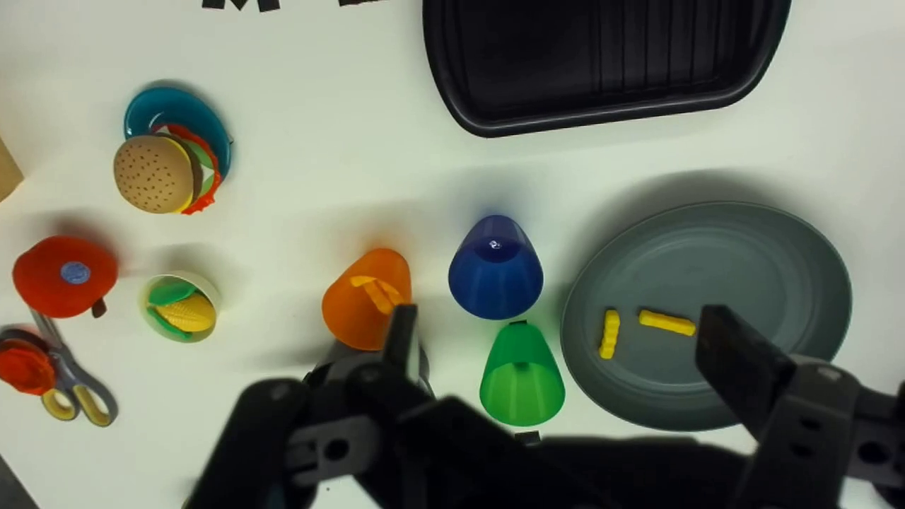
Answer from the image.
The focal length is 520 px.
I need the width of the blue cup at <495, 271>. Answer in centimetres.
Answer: 8.0
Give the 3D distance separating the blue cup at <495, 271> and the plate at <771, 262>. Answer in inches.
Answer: 10.0
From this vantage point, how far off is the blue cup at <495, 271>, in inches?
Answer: 19.3
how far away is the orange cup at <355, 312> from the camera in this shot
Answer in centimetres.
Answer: 48.9
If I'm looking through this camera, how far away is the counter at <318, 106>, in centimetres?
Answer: 45.4
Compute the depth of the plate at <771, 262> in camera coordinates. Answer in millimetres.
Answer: 478
